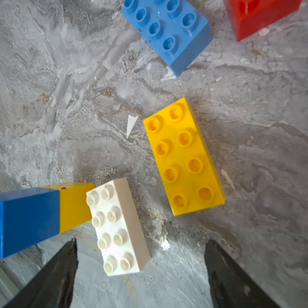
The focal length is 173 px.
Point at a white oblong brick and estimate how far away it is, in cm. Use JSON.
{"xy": [118, 227], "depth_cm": 13.0}
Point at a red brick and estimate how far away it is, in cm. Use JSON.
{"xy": [257, 16], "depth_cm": 9.5}
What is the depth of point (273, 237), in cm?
10.1
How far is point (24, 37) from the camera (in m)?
0.24
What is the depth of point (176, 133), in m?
0.11
